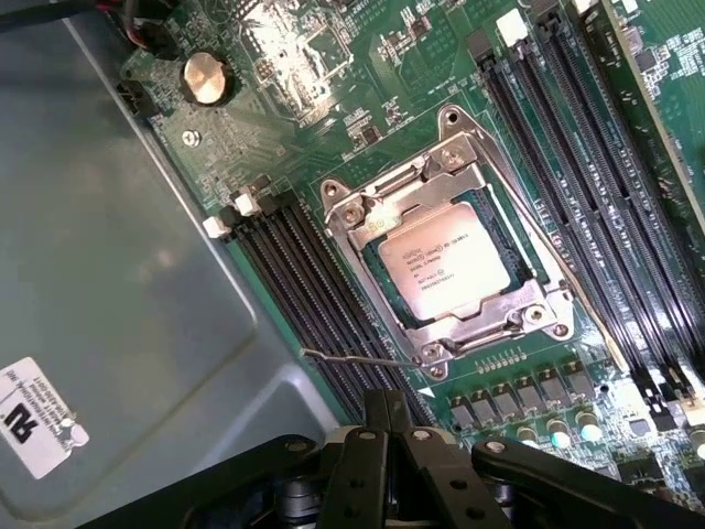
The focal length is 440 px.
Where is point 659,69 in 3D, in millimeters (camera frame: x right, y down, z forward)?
(98, -64, 137)

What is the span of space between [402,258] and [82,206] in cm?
12.3

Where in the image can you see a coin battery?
(205, 78)

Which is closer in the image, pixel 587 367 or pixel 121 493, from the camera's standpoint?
pixel 121 493

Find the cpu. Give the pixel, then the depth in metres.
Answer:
[447,261], 0.171 metres

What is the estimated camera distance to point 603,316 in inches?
6.56

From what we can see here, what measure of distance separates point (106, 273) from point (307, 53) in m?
0.112

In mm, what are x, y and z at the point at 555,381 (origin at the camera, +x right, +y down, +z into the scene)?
(84, 46, 177)

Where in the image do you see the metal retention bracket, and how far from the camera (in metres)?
[362, 209], 0.177 metres

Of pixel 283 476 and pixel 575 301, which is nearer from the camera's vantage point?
pixel 283 476

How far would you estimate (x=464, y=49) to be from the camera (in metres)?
0.151

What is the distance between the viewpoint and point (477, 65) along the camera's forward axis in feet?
0.452

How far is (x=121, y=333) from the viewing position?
0.494 feet

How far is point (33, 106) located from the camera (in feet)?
0.517

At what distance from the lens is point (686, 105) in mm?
138

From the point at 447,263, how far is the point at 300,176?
0.073 meters

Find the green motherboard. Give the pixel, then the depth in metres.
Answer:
(329, 66), 0.167 metres

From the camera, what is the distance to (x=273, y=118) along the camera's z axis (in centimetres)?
18.1

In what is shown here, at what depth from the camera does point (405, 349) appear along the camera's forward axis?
20.0 centimetres

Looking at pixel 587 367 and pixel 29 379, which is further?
pixel 587 367

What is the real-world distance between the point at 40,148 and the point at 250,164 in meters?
0.077
